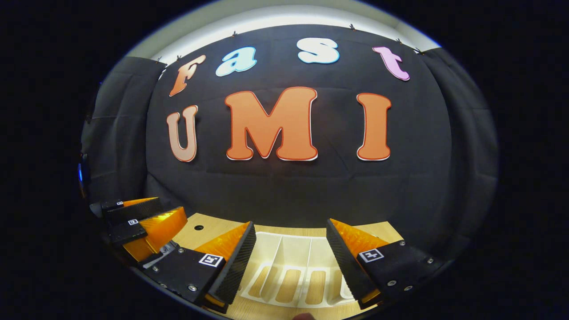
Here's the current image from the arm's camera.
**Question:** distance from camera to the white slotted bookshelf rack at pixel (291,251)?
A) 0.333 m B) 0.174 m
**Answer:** A

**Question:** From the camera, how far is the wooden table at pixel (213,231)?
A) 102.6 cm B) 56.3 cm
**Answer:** B

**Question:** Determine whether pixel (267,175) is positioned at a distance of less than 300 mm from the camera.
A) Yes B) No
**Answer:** B

